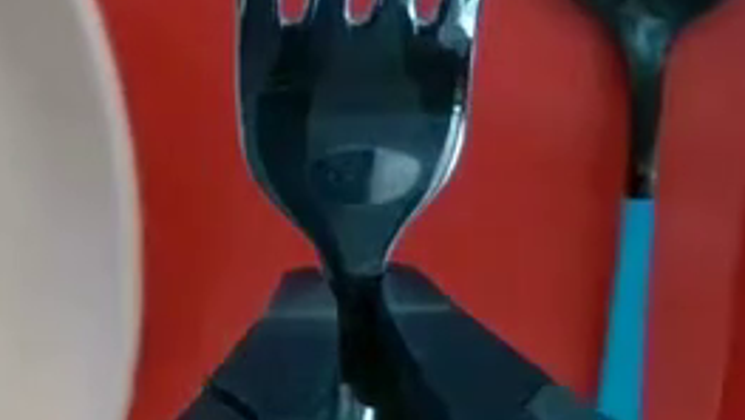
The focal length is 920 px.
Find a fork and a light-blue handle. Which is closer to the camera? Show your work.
Fork: at (349, 78), depth ~ 10.4 cm
Light-blue handle: at (627, 327), depth ~ 17.2 cm
Compare the depths: 10.4 < 17.2
Closer: fork
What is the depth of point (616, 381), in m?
0.174
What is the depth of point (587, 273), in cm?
17.7
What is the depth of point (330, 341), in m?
0.083
